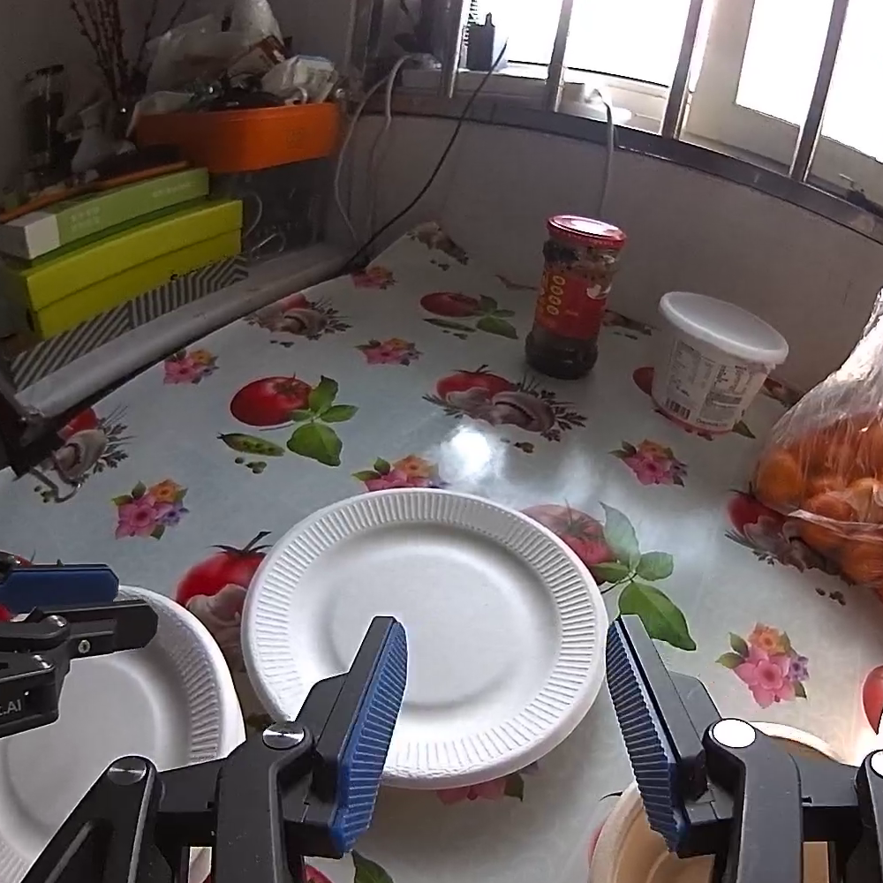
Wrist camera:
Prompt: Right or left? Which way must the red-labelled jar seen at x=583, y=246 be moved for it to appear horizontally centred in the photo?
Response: Left.

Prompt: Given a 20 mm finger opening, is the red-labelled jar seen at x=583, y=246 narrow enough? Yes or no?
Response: No.

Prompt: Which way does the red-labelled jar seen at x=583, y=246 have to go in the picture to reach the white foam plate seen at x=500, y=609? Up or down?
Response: Down.

